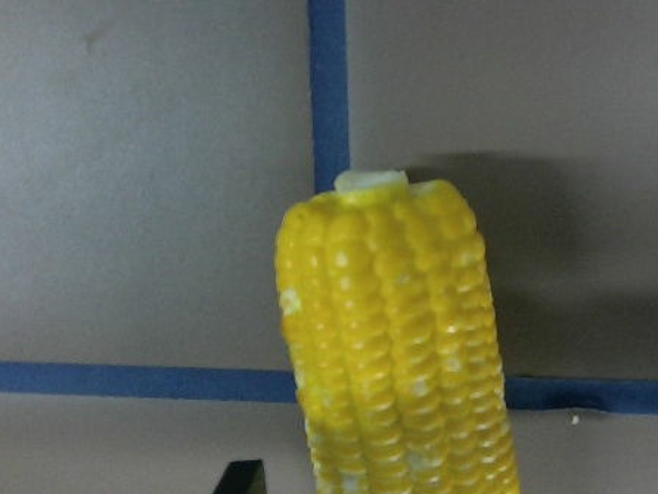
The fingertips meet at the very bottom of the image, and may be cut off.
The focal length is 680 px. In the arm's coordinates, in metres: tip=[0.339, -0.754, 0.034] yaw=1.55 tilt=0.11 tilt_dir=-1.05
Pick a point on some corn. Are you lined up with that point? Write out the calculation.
Corn: at (384, 286)
Where the gripper would land: (468, 472)
Offset right in the image ≈ -0.016 m
Offset up in the image ≈ 0.049 m
Image right, in the arm's axes = (cos(yaw), sin(yaw)) = (cos(1.55), sin(1.55)) = (0.021, 1.000)
Image up, in the arm's axes = (-sin(yaw), cos(yaw)) = (-1.000, 0.021)
Move = offset right * image right + offset up * image up = -0.016 * (0.021, 1.000) + 0.049 * (-1.000, 0.021) = (-0.049, -0.015) m
New position = tip + move = (0.339, -0.754) + (-0.049, -0.015) = (0.290, -0.769) m
Length of the move = sqrt((-0.049)^2 + (-0.015)^2) = 0.051 m
Lined up (within 0.02 m)? 0.051 >= 0.02, so no
